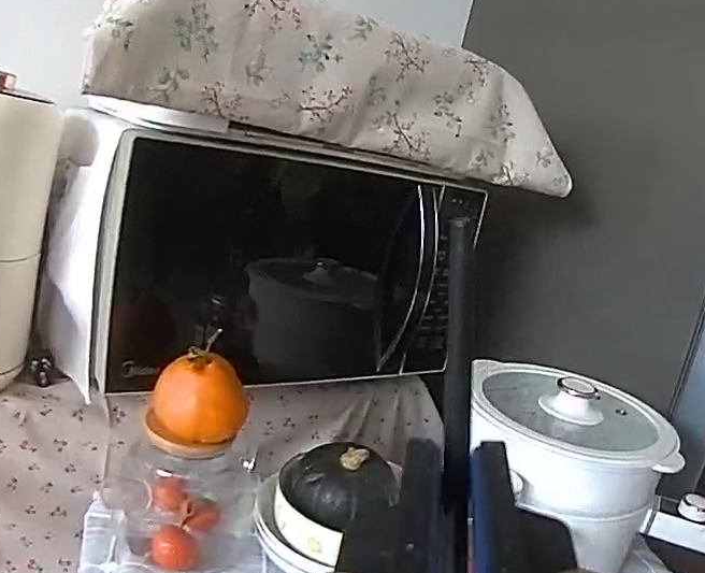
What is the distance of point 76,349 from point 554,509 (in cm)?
47.7

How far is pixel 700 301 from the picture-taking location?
74.4cm

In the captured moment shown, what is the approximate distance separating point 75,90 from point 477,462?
828mm

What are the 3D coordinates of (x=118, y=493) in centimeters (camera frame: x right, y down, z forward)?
(-20.9, 17.8, 53.5)

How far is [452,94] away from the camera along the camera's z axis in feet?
2.28

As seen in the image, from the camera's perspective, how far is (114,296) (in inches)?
22.22

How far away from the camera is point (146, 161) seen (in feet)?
1.78

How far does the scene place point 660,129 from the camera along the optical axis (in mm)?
790

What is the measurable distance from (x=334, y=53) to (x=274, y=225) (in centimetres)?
17.4

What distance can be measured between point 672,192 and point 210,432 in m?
0.63

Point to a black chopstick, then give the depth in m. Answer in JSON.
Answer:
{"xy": [454, 435], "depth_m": 0.125}

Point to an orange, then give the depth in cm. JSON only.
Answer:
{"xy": [201, 398], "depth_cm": 51.2}

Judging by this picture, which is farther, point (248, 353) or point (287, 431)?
point (287, 431)

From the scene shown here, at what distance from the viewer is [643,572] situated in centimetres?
64.3

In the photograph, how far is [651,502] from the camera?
593mm

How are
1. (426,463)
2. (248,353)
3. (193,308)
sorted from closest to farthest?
(426,463) < (193,308) < (248,353)

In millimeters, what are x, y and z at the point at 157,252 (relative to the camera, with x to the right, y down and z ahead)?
(-176, -31, 577)

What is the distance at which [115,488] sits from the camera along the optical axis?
0.54 meters

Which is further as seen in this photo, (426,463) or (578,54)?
(578,54)

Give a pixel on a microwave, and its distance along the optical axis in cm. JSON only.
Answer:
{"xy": [279, 285], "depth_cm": 67.0}
